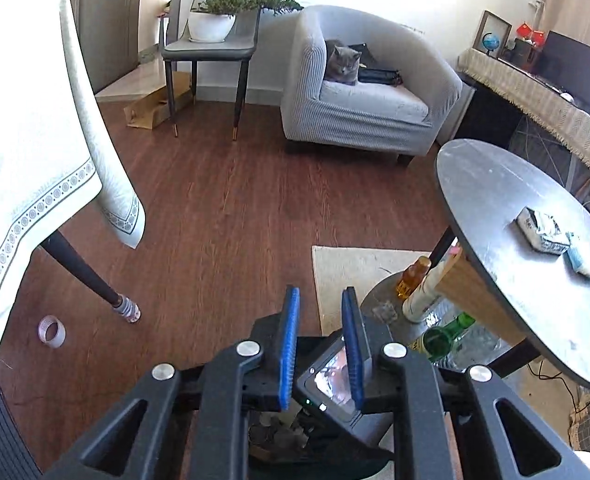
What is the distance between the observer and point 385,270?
0.875m

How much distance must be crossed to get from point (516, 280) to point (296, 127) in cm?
102.5

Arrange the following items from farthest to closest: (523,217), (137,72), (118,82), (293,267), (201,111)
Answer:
(137,72) → (118,82) → (201,111) → (293,267) → (523,217)

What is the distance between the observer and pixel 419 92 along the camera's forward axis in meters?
1.072

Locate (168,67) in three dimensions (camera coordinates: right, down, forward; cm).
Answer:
(-58.4, -74.4, 100.2)

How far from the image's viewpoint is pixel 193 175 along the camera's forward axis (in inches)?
41.72

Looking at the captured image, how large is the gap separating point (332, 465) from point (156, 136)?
143.6 cm

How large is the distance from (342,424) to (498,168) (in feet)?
1.425

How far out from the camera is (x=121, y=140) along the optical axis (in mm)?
1167

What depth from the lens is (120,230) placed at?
1.367 feet

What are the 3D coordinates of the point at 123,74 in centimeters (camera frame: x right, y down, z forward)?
(-154.3, -138.2, 183.6)

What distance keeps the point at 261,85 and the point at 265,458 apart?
1.705m

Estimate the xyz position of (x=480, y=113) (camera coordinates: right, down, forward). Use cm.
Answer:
(110.0, -74.9, 131.5)

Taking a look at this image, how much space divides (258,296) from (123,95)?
5.762 ft

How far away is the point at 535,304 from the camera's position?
0.188 metres

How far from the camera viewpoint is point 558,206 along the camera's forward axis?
33.6 cm

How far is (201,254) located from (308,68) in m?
0.723

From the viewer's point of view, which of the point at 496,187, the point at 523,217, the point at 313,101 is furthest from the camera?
the point at 313,101

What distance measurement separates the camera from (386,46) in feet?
3.805

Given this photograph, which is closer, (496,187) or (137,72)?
(496,187)

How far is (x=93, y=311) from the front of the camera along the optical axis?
0.627 meters

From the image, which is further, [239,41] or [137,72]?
[137,72]

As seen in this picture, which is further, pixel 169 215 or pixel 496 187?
pixel 169 215
